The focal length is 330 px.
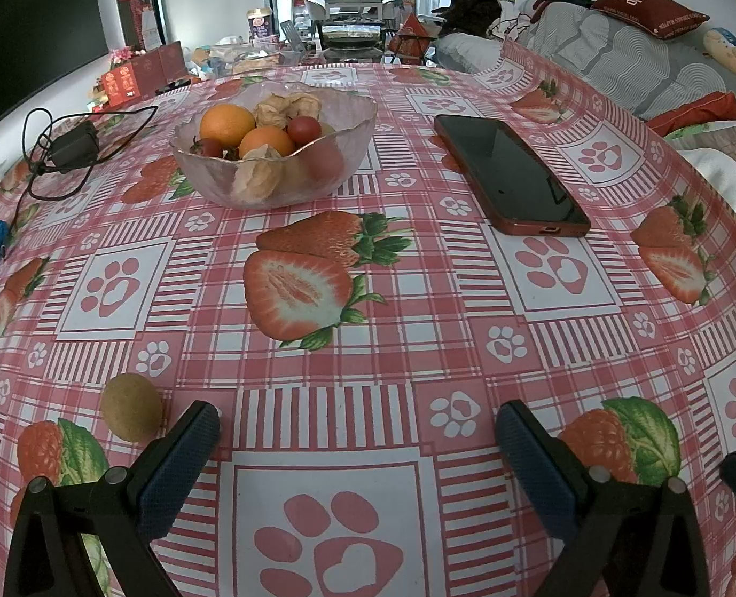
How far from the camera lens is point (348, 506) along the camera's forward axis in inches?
3.59

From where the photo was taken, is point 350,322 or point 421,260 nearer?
point 350,322

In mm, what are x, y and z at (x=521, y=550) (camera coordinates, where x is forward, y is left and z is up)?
(79, -55, -86)

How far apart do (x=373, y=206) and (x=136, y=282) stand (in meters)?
0.142

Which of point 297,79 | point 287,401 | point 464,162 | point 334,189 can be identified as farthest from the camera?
point 297,79

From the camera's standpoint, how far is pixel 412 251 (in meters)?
0.162

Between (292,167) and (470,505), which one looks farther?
(292,167)

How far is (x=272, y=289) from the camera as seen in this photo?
0.146m

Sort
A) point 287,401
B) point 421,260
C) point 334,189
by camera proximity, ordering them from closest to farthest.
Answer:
point 287,401 < point 421,260 < point 334,189

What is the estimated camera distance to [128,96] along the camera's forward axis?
4.884 feet

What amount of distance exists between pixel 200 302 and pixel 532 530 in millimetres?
169

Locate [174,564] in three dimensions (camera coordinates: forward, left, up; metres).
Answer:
(0.070, 0.067, -0.092)

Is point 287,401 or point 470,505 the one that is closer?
point 470,505

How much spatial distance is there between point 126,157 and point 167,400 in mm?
296

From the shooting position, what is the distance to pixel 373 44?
61.2 cm

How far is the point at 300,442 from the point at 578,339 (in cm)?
13.1

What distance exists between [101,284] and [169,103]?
0.374m

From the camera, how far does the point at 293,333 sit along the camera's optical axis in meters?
0.131

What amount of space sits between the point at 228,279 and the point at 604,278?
0.683ft

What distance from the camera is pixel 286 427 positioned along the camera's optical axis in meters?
0.107

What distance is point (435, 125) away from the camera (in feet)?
0.844

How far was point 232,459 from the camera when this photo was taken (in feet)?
0.322

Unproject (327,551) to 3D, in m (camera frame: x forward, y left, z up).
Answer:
(0.081, 0.012, -0.080)
